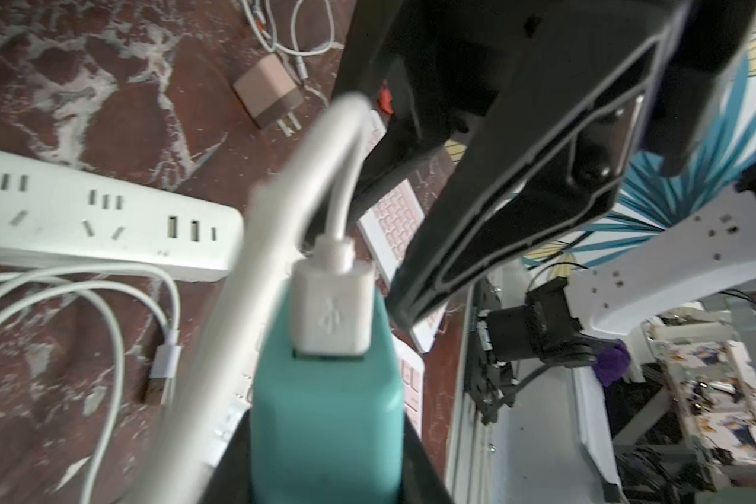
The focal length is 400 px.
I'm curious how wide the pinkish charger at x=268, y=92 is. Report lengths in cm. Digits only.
4.6
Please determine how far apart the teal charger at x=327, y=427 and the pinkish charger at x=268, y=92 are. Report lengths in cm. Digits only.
28.5
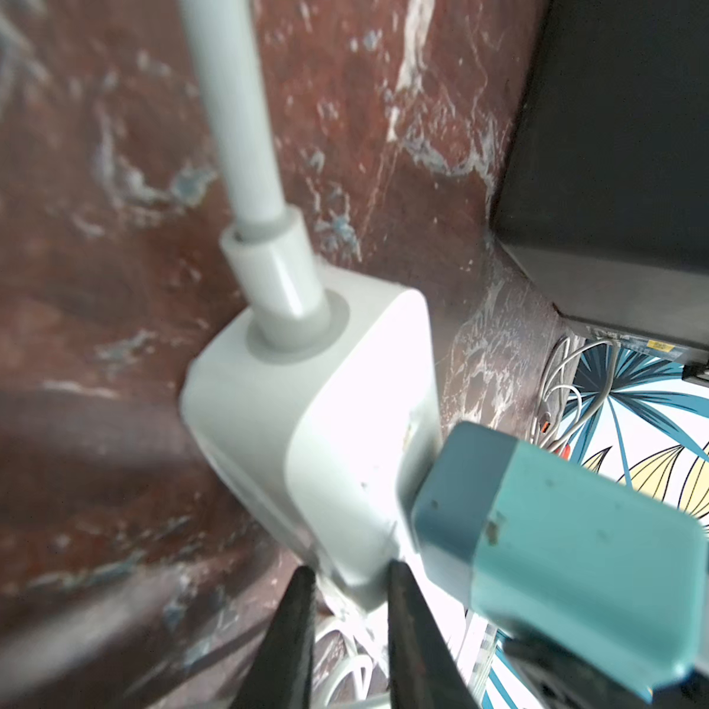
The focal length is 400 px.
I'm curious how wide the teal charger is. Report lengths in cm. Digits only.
3.0
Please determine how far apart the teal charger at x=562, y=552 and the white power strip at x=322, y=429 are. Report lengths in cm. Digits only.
4.7
